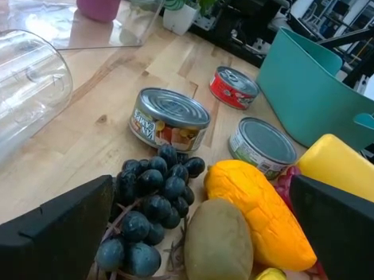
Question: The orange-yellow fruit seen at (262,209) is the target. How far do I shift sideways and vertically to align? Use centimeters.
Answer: right: 5.6; down: 7.0

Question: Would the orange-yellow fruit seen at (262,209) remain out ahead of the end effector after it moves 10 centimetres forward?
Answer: No.

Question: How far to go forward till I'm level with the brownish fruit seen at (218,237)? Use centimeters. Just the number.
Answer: 4.6

